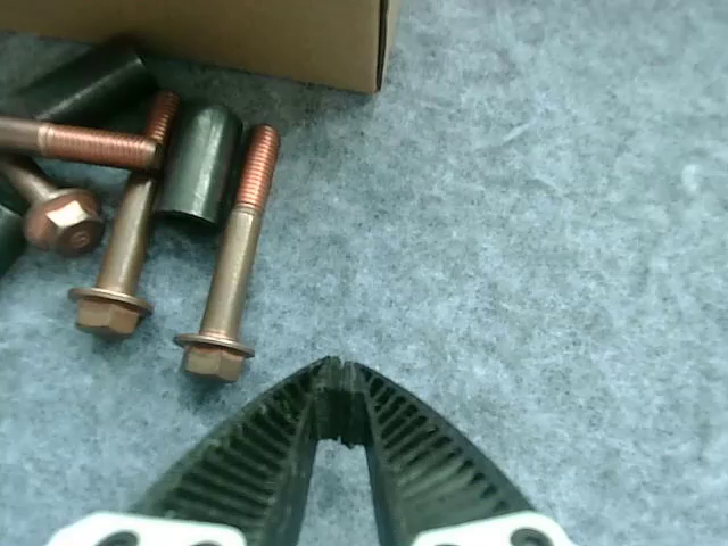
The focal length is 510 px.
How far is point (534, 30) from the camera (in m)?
0.17
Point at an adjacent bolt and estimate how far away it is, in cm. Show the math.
Position in the image: (64, 222)
Edge pixels: (27, 239), (56, 187)
Size in pixels = √((56 − 27)² + (239 − 187)²) = 60 px
True size ≈ 1.6 cm
Distance = focal length × true size / size in pixels = 510 × 1.6 / 60 = 13.6 cm
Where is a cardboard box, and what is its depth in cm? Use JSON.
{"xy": [330, 42], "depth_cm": 14.1}
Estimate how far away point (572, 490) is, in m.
0.14
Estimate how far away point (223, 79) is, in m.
0.17
